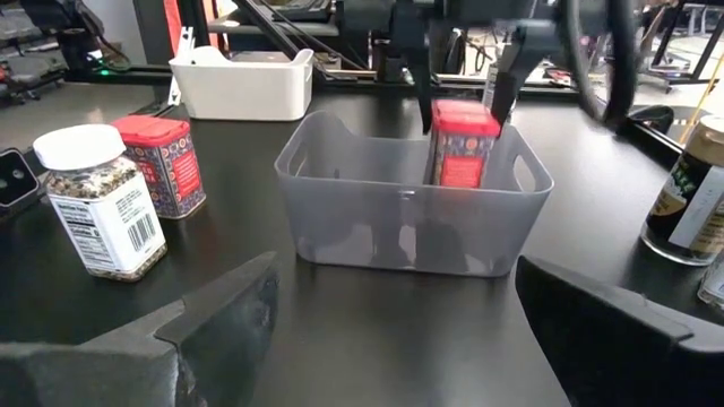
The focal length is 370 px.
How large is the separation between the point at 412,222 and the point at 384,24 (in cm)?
14.5

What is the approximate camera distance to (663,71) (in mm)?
3261

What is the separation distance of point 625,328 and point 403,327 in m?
0.204

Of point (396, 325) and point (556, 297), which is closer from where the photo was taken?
point (556, 297)

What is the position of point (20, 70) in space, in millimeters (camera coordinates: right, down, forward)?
(-656, -254, 688)

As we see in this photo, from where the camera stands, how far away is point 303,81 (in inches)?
22.82

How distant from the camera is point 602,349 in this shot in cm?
7.4

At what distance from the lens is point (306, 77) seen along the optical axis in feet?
1.921

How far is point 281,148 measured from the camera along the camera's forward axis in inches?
19.96

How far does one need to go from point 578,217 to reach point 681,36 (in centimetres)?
454.5

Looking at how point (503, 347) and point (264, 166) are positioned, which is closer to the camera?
point (503, 347)

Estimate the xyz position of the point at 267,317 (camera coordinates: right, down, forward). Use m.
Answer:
(-0.027, 0.030, 0.098)

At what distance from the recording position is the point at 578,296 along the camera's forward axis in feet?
0.262

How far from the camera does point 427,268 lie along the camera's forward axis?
0.305 m

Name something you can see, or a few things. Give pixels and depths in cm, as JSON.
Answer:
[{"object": "red spice tin", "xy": [463, 144], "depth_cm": 28.2}]

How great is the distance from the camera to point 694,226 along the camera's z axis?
0.984 ft

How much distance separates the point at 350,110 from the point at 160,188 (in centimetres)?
38.4

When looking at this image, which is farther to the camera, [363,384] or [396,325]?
[396,325]
